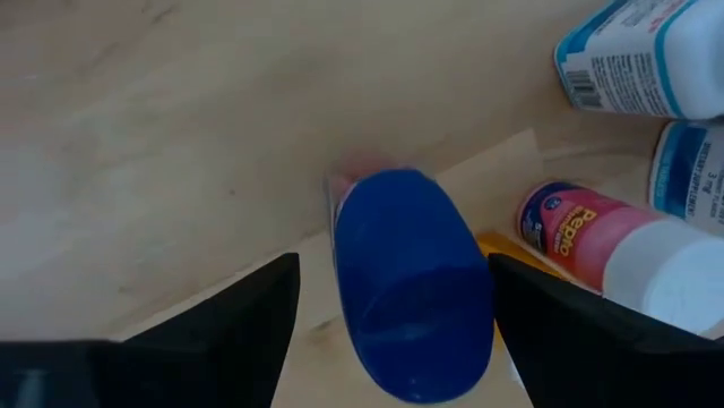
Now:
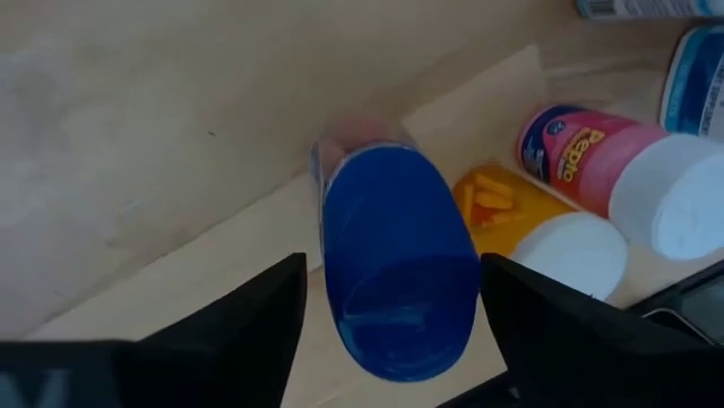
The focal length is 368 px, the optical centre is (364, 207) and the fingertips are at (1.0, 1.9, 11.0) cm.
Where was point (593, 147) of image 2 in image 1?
[586, 225]
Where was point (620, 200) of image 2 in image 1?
[613, 276]
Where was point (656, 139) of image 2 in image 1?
[645, 222]
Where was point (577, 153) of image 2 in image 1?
[572, 229]
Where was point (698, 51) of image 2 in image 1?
[679, 142]
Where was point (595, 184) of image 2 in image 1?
[590, 259]
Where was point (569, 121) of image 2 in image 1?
[565, 198]
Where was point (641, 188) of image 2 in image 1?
[633, 267]
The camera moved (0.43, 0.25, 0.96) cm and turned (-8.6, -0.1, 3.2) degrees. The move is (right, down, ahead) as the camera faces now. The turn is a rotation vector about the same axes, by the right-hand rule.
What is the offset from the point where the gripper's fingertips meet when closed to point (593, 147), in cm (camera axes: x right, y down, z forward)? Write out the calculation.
Match in image 1: (586, 225)
Lens distortion: small
Without the rotation = (586, 225) rotated by (8.6, 0.1, -3.2) degrees = (587, 157)
Shift in y = 157 - 147 = 10 px
Pixels from centre = 157 - 207 = -50 px
Depth = (focal length × move down - pixels from centre × move ahead) / shift = (368 × 0.25 - (-50) × 0.96) / 10 = (92 - (-48)) / 10 = 140 / 10 = 14.0 cm
Right of the camera = (x - centre x) × depth / focal length = (593 - 364) × 14.0 / 368 = 8.7 cm
Down from the camera = (y - centre y) × depth / focal length = (147 - 207) × 14.0 / 368 = -2.3 cm
Offset = (right, down, depth) - fingertips = (8.7, -2.3, 14.0) - (1.0, 1.9, 11.0) = (7.7, -4.2, 3.0) cm
Between the fingers? no
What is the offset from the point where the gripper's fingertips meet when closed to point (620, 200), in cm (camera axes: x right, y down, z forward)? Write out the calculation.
Match in image 1: (613, 276)
Lens distortion: small
Without the rotation = (613, 276) rotated by (8.6, 0.1, -3.2) degrees = (612, 206)
Shift in x = 612 - 620 = -8 px, too small to triangulate
Depth by eye ≈ 12.0 cm
Right of the camera ≈ 8.5 cm
Down from the camera ≈ -0.2 cm
Offset = (right, down, depth) - fingertips = (8.5, -0.2, 12.0) - (1.0, 1.9, 11.0) = (7.5, -2.1, 1.0) cm
Between the fingers? no
